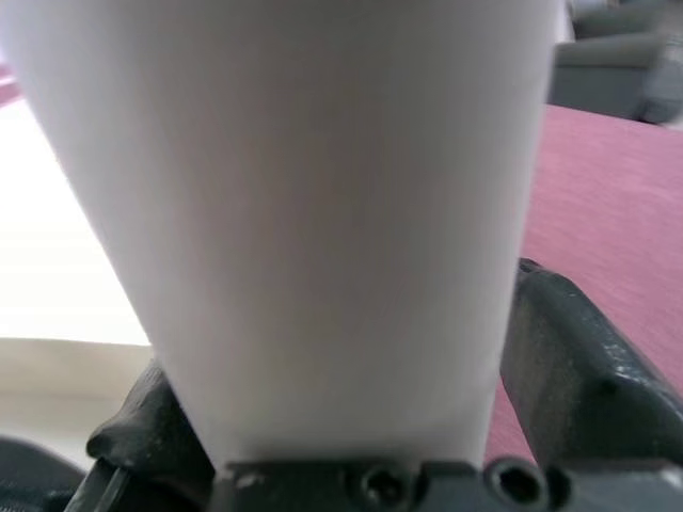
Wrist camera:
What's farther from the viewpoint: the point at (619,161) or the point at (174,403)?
The point at (619,161).
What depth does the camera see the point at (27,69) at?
0.045 m.
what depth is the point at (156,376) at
0.073 m.
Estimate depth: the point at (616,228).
0.272 m.
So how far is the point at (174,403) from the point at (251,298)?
0.029 m.
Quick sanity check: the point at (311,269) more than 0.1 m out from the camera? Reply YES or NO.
NO.
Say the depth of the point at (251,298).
0.053 m.
